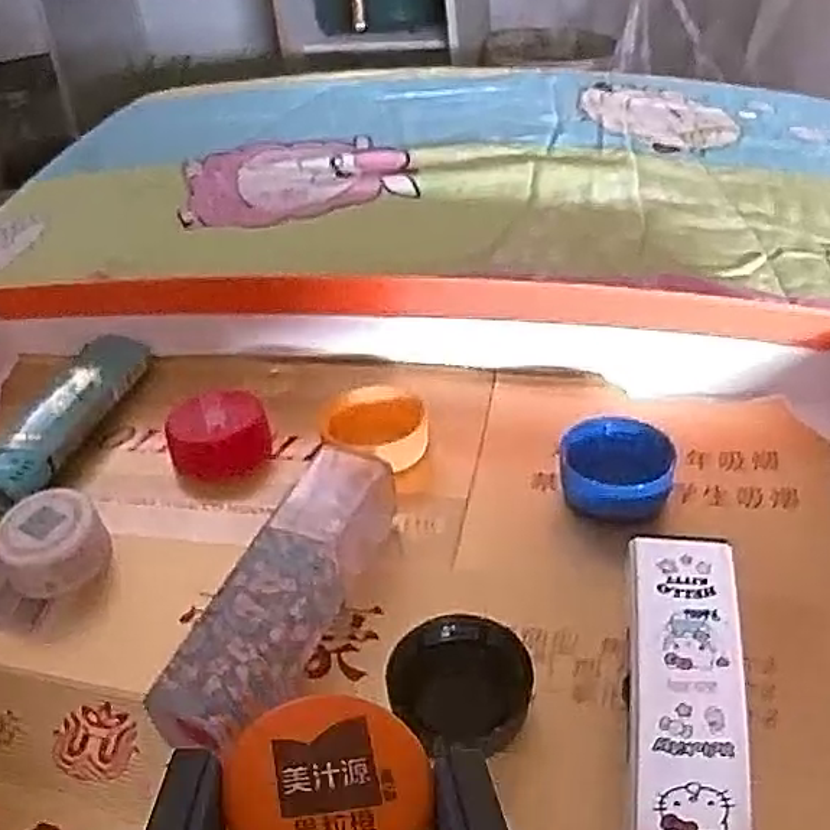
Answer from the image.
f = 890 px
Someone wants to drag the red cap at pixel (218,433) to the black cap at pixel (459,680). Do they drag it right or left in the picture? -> Right
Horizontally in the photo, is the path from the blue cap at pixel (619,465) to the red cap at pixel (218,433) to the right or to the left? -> Left
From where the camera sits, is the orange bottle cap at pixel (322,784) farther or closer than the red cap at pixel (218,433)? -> Closer
